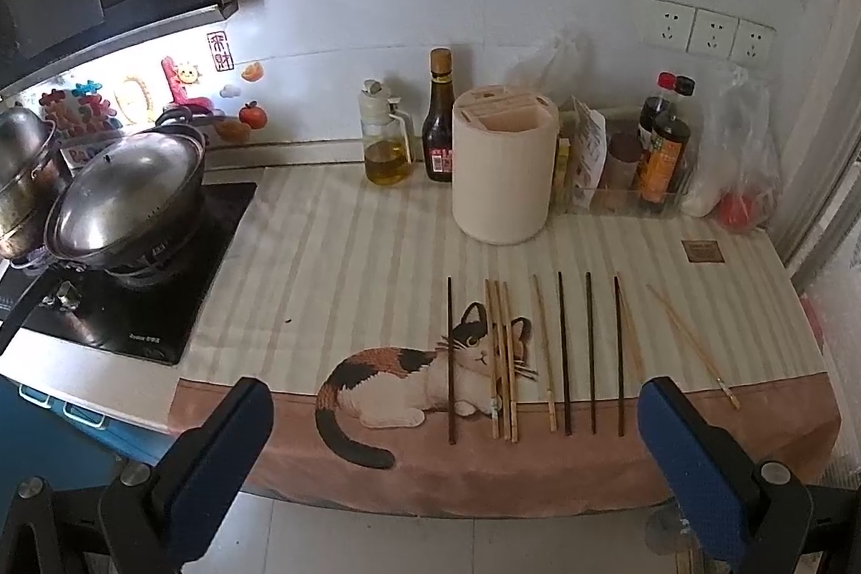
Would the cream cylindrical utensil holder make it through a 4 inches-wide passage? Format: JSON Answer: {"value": false}
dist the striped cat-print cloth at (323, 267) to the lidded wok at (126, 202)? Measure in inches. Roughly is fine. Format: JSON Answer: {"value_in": 13}
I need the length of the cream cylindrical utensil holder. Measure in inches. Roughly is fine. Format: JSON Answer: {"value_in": 9}
